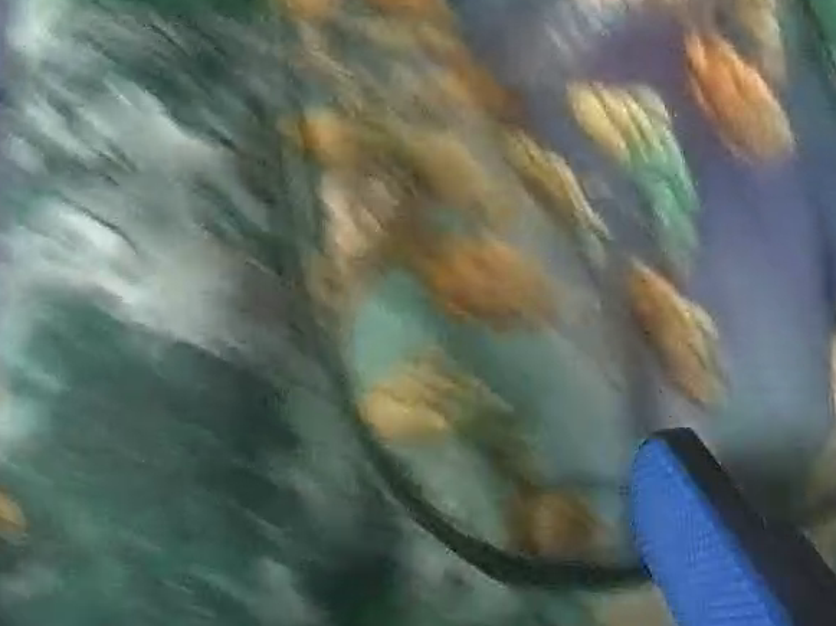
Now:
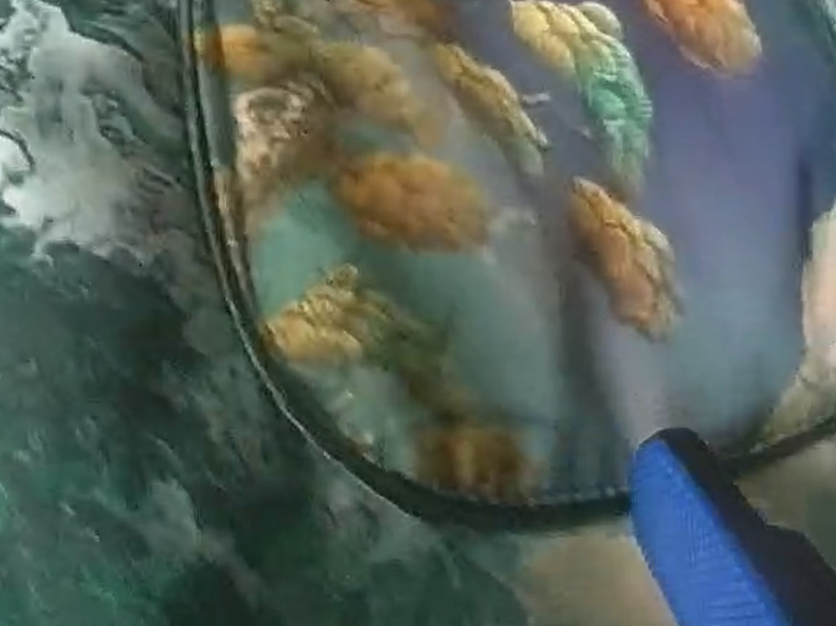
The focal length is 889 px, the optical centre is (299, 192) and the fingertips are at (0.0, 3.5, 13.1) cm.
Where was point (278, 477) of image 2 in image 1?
[373, 550]
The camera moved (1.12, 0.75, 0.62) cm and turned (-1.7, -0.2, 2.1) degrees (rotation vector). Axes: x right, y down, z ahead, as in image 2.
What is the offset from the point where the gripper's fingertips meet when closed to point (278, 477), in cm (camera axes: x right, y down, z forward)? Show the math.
Match in image 1: (373, 550)
Lens distortion: large, but it mostly cancels out here
Without the rotation = (373, 550) rotated by (1.7, 0.2, -2.1) degrees = (388, 517)
Shift in x = 388 - 278 = 110 px
Pixels from centre = 388 - 299 = 89 px
Depth = (focal length * move right - pixels from centre * move ahead) / shift = (889 * 1.12 - 89 * 0.62) / 110 = (995.68 - 55.18) / 110 = 940.5 / 110 = 8.6 cm
Right of the camera = (x - centre x) * depth / focal length = (278 - 299) * 8.6 / 889 = -0.2 cm
Down from the camera = (y - centre y) * depth / focal length = (477 - 192) * 8.6 / 889 = 2.8 cm
From the fingertips = (right, down, depth) - fingertips = (-0.2, 2.8, 8.6) - (0.0, 3.5, 13.1) = (-0.2, -0.7, -4.5) cm
Between the fingers? maybe
